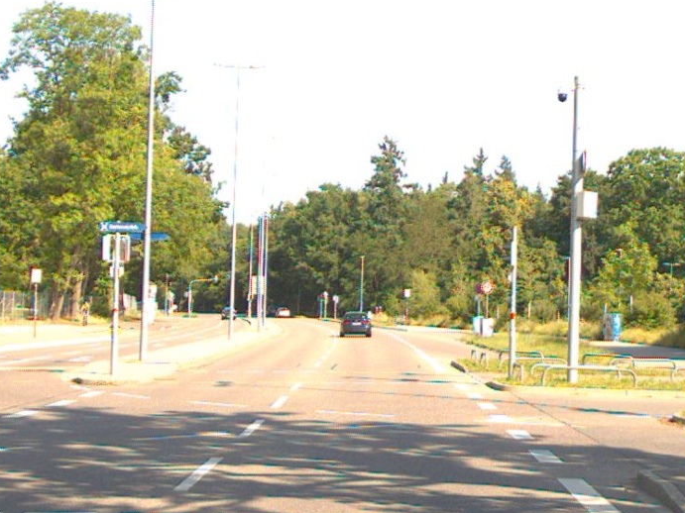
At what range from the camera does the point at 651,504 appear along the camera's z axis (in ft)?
42.7

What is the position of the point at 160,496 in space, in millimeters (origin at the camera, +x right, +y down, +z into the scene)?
(-1474, 1857, 13027)

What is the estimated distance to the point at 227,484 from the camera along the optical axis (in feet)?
46.2

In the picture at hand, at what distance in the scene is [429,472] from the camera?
15383 millimetres

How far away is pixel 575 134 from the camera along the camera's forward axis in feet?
108

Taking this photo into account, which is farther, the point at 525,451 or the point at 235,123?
the point at 235,123

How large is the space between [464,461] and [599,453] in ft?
6.45

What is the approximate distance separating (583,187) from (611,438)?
532 inches

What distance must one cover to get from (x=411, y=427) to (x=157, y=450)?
478 cm

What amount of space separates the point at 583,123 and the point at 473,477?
1899 cm

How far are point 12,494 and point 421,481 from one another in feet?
12.0

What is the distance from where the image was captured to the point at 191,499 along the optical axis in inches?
508

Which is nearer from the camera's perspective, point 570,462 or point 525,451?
point 570,462

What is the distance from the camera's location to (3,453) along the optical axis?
56.6ft

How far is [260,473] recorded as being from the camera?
15.0 m

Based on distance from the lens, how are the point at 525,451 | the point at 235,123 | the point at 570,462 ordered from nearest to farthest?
the point at 570,462 < the point at 525,451 < the point at 235,123

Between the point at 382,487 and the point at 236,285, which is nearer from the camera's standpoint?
the point at 382,487

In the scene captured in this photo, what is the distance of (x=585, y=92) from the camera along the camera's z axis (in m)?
33.1

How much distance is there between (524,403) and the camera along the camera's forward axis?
27.0 metres

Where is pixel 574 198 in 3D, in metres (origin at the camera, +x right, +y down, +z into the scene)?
(4.80, -1.15, 32.90)

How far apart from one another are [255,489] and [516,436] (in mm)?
6884

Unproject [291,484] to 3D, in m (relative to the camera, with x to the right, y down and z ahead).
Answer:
(-0.44, 1.93, 14.19)

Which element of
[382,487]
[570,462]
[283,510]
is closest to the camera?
[283,510]
